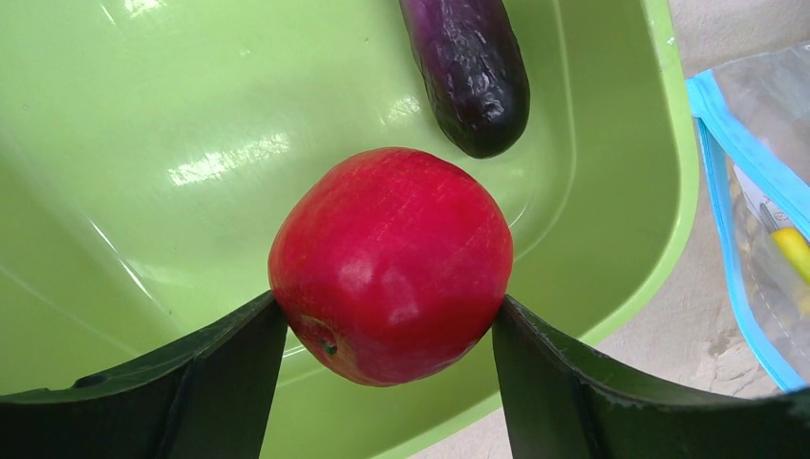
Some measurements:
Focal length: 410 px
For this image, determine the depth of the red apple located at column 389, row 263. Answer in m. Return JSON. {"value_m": 0.108}
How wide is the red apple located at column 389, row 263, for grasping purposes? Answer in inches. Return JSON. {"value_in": 2.9}
